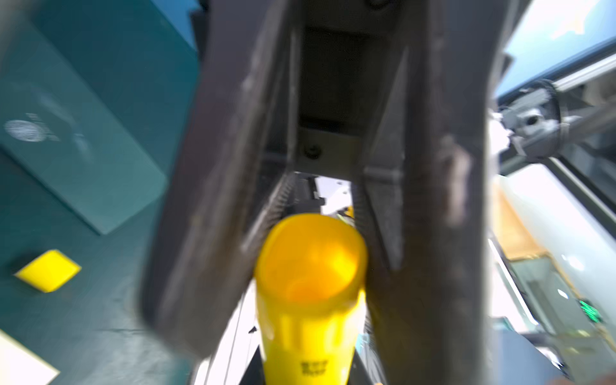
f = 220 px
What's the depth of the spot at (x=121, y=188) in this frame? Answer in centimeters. Estimated at 25.6cm.
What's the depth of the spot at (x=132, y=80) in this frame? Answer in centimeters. Estimated at 31.2cm.
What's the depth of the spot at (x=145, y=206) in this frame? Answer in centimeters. Estimated at 27.3cm.
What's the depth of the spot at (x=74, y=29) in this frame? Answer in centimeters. Estimated at 26.9cm.
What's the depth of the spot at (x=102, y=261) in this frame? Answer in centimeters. Estimated at 22.2cm.
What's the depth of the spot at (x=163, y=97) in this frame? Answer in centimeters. Estimated at 34.6cm.
